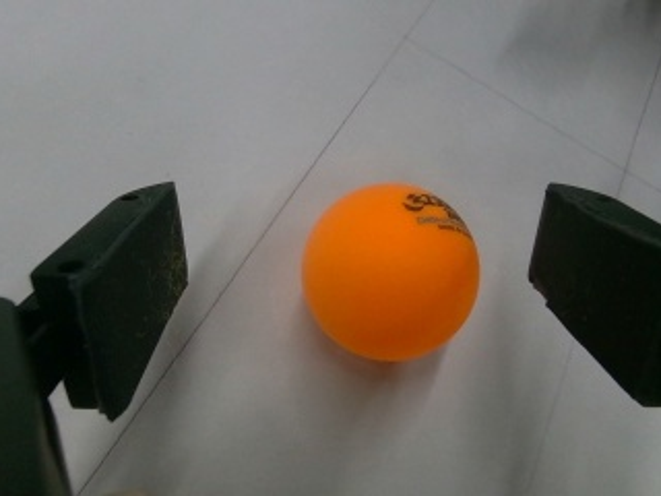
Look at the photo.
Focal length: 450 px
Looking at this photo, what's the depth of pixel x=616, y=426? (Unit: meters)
around 0.123 meters
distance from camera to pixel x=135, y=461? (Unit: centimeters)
around 9.8 centimeters
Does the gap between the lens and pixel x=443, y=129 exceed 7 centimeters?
yes
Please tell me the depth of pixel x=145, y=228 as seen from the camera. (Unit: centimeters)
around 8.1 centimeters
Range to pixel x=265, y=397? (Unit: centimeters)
around 10.8 centimeters
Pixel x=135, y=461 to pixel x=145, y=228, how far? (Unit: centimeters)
around 5.4 centimeters
